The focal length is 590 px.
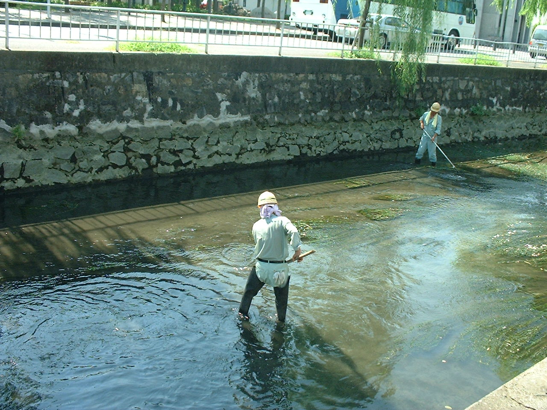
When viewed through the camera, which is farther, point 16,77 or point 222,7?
point 222,7

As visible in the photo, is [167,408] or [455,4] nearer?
[167,408]

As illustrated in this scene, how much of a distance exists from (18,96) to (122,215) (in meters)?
2.73

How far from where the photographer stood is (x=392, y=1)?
15656mm

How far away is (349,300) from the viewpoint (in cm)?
718

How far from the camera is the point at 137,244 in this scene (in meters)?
8.59

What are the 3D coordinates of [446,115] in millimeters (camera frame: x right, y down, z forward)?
(5206, -2703, 17719)

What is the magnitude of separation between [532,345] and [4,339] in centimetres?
543

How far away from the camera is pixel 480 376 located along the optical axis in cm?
568

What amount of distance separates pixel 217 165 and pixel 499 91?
11078 mm

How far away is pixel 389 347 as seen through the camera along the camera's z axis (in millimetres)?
6148

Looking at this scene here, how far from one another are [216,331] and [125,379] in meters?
1.23

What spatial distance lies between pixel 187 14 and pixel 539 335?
8351mm

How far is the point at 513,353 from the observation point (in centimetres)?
614

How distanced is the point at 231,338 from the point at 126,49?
7.27 metres

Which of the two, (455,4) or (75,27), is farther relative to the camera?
(455,4)

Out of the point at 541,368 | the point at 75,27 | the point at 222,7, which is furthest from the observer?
the point at 222,7

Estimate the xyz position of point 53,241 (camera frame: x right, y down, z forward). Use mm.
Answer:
(-3149, 529, 8445)

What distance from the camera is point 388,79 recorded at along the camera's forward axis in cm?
1589

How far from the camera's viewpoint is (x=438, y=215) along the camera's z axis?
428 inches

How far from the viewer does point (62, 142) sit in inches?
413

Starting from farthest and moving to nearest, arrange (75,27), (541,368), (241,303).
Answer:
1. (75,27)
2. (241,303)
3. (541,368)

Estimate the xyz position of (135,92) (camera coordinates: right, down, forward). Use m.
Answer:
(-2.65, -2.15, 11.29)
